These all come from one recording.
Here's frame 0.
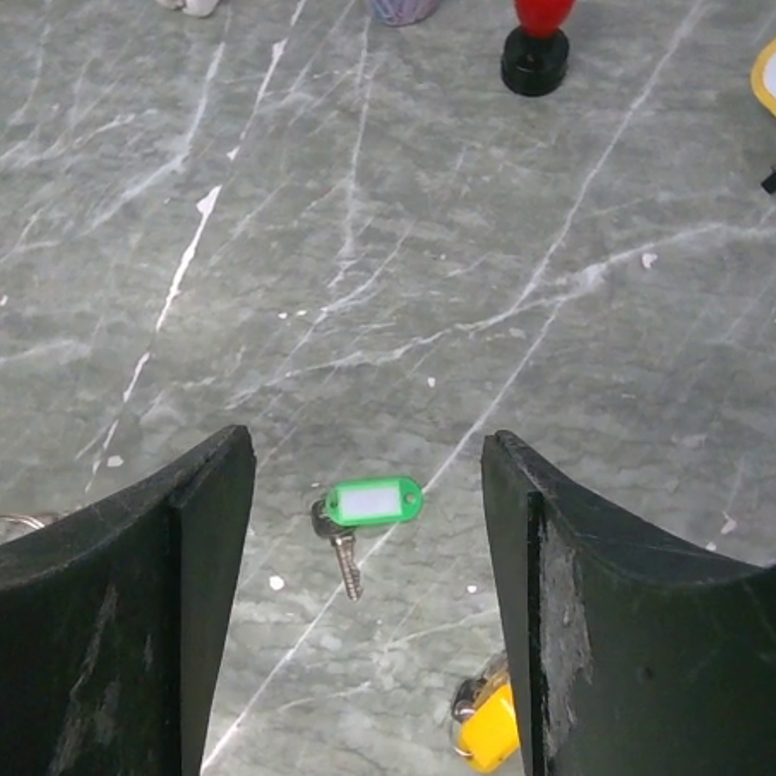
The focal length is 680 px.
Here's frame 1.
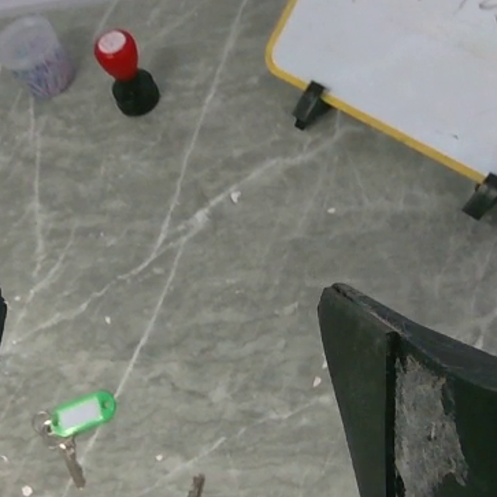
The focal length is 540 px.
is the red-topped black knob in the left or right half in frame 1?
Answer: left
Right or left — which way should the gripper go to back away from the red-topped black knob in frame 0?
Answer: left
